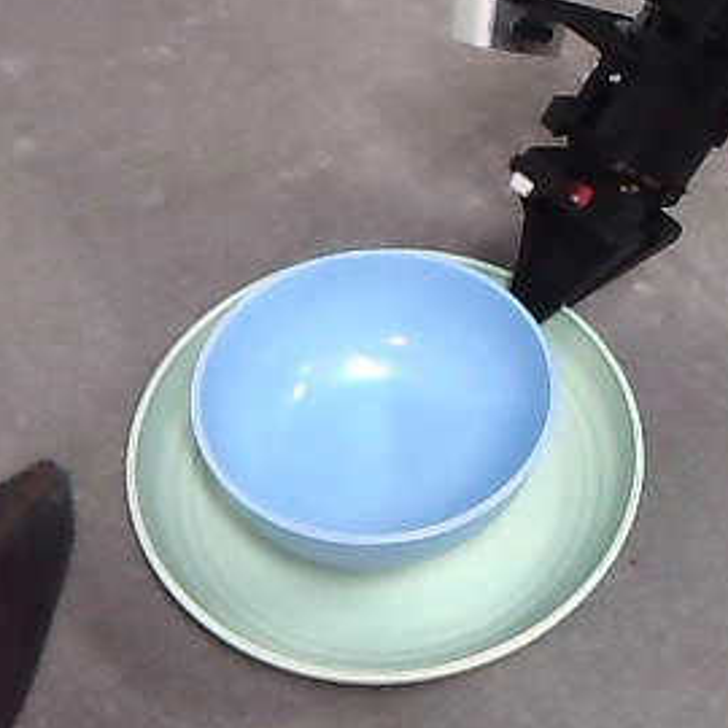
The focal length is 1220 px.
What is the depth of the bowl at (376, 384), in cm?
48.8
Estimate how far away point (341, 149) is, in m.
0.651
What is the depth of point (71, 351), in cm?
53.8
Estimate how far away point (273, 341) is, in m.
0.487
